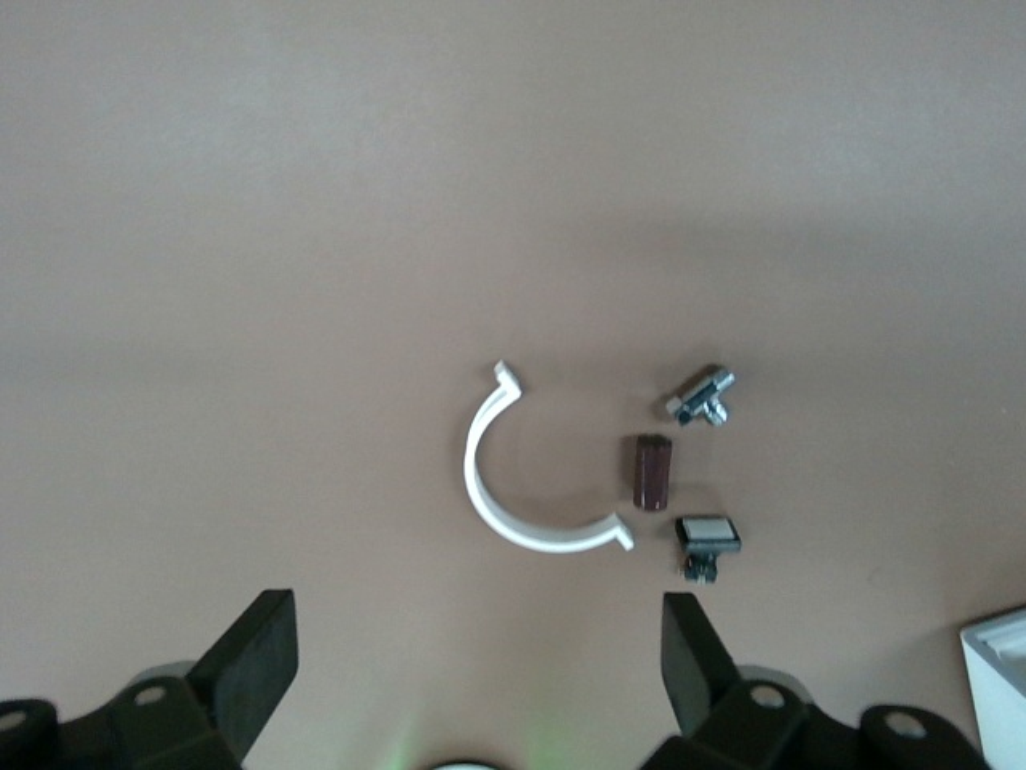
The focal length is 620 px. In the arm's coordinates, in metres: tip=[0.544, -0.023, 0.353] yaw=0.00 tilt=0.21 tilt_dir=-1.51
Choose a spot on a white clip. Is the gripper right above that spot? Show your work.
White clip: at (502, 522)
Going straight down, the gripper lands at: (498, 339)
Offset right in the image ≈ 0.000 m
Offset up in the image ≈ -0.159 m
Image right, in the arm's axes = (cos(yaw), sin(yaw)) = (cos(0.00), sin(0.00)) = (1.000, 0.000)
Image up, in the arm's axes = (-sin(yaw), cos(yaw)) = (0.000, 1.000)
Move = offset right * image right + offset up * image up = 0.000 * (1.000, 0.000) + (-0.159) * (0.000, 1.000) = (0.000, -0.159) m
New position = tip + move = (0.544, -0.023) + (0.000, -0.159) = (0.544, -0.182) m
Distance to move = sqrt(0.000^2 + (-0.159)^2) = 0.159 m
Lined up (within 0.02 m)? 0.159 >= 0.02, so no
